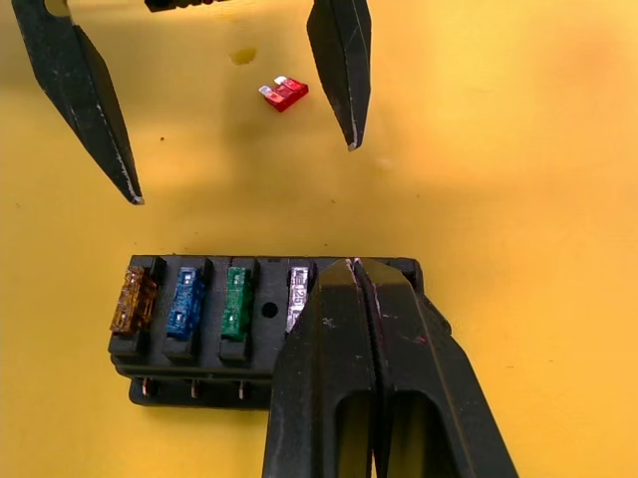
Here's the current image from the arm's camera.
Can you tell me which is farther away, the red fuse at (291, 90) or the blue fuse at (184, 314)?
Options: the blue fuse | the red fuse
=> the red fuse
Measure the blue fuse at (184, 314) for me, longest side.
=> 2.0 centimetres
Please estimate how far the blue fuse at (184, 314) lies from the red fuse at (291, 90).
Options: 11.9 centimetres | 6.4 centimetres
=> 11.9 centimetres
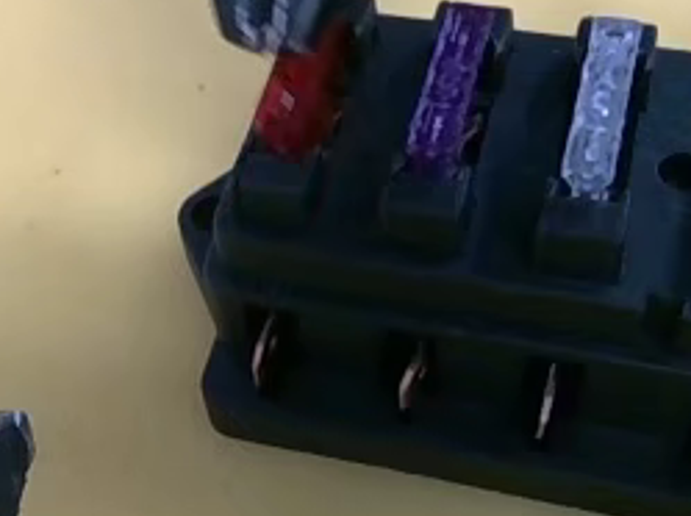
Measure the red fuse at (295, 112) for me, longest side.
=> 1.4 centimetres
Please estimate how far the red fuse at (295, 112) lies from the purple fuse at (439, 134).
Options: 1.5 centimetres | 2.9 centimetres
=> 1.5 centimetres
